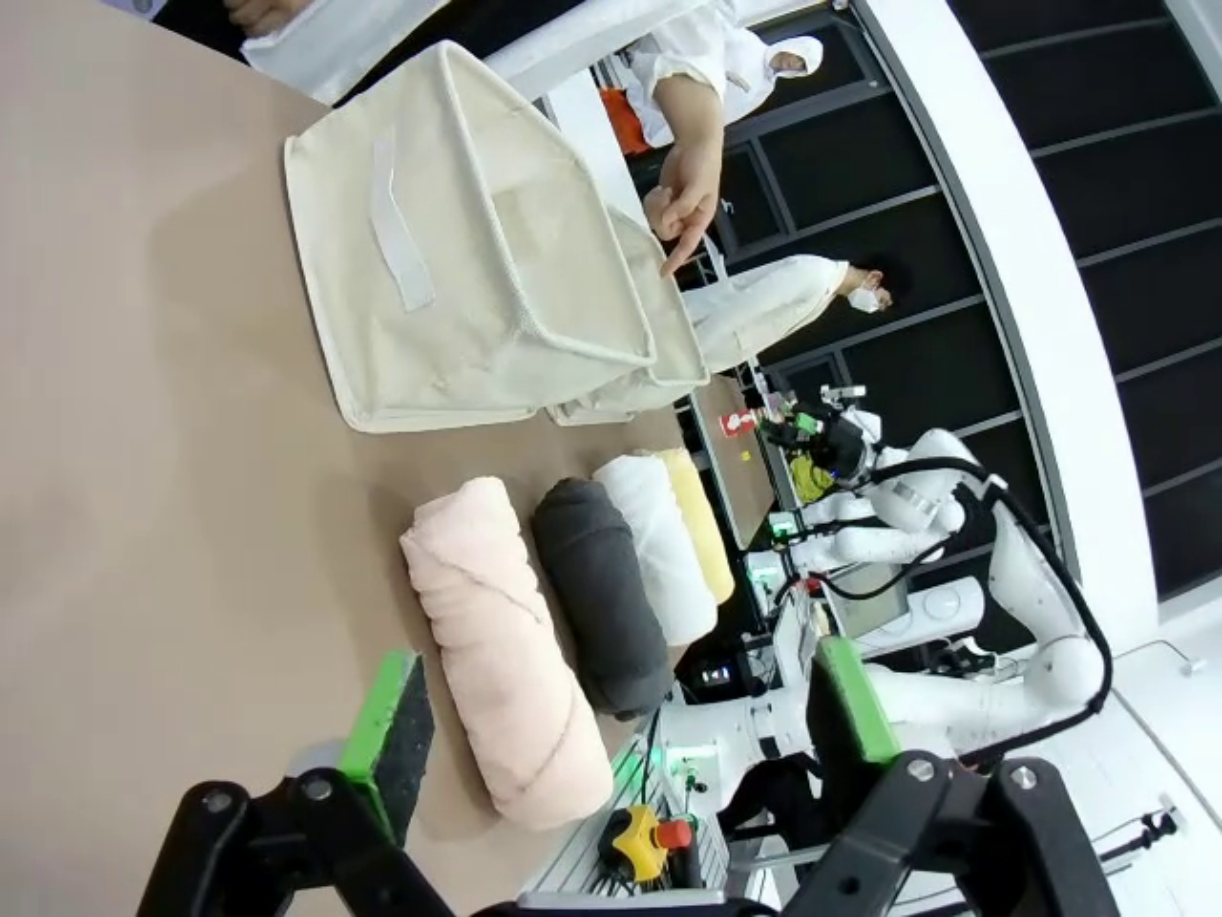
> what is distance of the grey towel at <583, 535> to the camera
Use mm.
~551 mm
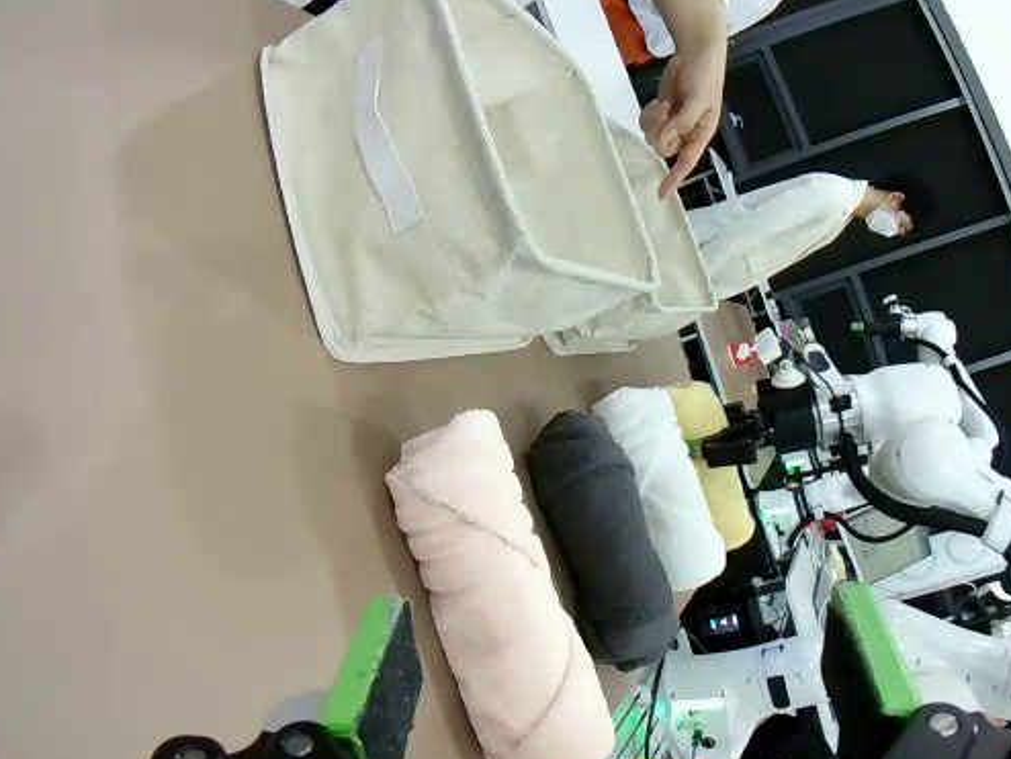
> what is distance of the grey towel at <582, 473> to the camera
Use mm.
~552 mm
